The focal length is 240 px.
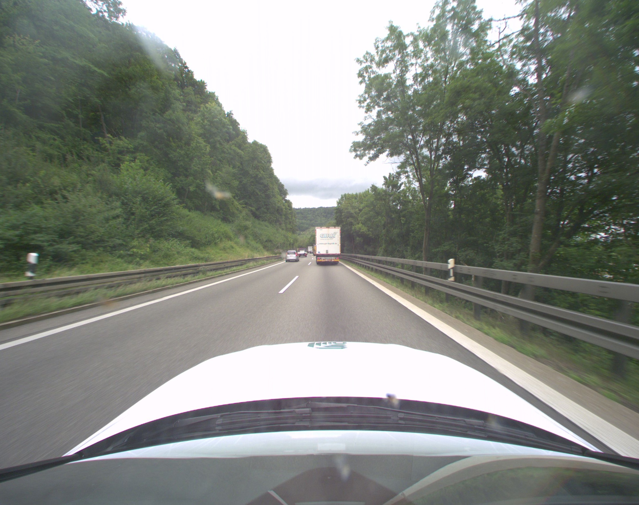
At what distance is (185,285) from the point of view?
1056cm

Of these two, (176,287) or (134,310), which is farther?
(176,287)

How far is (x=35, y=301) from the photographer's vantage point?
223 inches

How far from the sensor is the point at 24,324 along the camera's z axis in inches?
198

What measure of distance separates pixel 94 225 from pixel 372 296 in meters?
13.1

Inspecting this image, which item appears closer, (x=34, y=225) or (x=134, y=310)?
(x=134, y=310)

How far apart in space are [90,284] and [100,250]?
540 centimetres

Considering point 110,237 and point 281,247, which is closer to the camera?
point 110,237

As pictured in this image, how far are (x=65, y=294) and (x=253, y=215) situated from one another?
4932 cm

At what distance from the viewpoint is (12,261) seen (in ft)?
28.0

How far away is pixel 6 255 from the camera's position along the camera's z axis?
8.76m

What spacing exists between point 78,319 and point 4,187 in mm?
11373

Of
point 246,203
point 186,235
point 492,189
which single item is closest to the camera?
point 492,189

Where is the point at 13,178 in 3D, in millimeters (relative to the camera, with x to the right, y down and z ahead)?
(-15614, -3580, 12035)

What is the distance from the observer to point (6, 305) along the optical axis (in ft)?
17.1

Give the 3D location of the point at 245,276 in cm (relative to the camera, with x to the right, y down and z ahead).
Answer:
(-465, 150, 1427)

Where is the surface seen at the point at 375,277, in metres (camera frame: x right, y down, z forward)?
(2.85, 1.44, 13.34)

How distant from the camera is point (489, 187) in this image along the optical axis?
1584 cm

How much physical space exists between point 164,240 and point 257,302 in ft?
43.1

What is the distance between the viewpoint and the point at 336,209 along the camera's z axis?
55728mm

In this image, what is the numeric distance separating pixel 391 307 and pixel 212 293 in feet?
20.4

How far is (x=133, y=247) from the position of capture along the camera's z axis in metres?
13.6

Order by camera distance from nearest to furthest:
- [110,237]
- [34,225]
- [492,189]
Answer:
[34,225] < [110,237] < [492,189]
